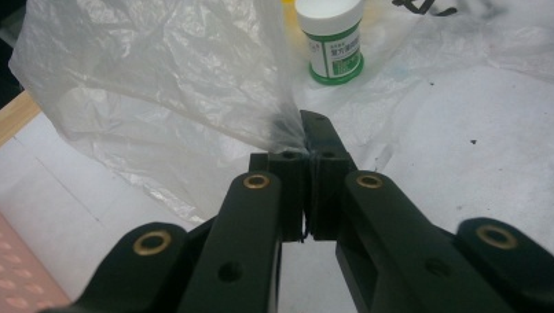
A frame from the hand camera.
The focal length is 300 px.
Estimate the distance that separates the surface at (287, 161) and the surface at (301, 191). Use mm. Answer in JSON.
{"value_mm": 10}
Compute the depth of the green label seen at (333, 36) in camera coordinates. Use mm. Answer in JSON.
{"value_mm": 174}
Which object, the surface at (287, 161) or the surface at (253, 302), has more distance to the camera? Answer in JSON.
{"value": "surface at (287, 161)"}
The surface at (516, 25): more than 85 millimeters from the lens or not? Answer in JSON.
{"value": true}
